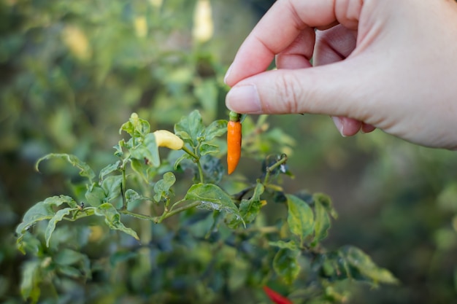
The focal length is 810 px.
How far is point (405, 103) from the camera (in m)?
0.371
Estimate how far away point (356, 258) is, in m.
0.405
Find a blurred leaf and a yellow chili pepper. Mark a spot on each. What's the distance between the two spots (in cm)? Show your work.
Blurred leaf: pixel (365, 267), depth ≈ 40.3 cm
Yellow chili pepper: pixel (168, 140), depth ≈ 35.2 cm
Gap in the image plane ≈ 11.4 cm
Depth gap = 40.3 - 35.2 = 5.1 cm
Distance = sqrt(gap in the image plane^2 + depth gap^2) = sqrt(11.4^2 + 5.1^2) = 12.5 cm
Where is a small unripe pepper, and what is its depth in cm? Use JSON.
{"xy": [233, 141], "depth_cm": 37.8}
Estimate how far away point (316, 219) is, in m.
0.391
